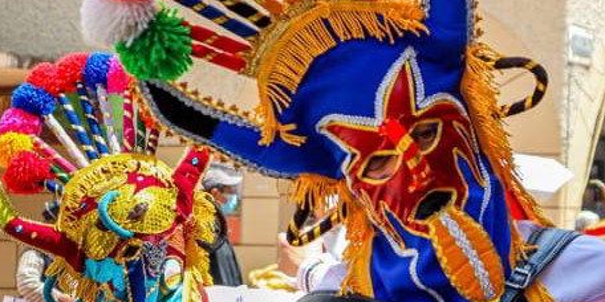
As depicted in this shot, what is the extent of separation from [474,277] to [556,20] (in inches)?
377

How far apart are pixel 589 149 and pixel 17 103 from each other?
26.6 feet

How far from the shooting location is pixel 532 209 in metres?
3.32

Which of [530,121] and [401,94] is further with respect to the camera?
[530,121]

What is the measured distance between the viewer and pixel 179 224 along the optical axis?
5.36m

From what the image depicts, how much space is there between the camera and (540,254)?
3.11 m

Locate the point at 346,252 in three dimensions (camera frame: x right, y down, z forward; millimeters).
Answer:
(102, 234, 3215)

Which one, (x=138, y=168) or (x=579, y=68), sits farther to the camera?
(x=579, y=68)

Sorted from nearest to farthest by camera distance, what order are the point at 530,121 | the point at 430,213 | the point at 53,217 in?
the point at 430,213 < the point at 53,217 < the point at 530,121

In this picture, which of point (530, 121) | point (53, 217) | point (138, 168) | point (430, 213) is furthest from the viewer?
point (530, 121)

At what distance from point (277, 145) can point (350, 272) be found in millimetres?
334

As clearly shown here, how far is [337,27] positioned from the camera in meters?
3.15

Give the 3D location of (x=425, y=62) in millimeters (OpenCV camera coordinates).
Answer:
(277, -199, 3141)

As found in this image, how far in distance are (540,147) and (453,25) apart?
9491 mm

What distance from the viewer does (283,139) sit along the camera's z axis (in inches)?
125

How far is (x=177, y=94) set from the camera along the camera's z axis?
3191 mm

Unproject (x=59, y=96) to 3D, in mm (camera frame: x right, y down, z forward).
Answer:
(-993, -224, 5761)

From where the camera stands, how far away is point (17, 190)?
5.59 metres

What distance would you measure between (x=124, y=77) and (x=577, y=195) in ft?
25.0

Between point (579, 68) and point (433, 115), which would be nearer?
point (433, 115)

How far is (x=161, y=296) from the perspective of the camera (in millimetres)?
5273

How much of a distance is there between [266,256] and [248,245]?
20cm

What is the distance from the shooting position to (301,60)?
3.16 m
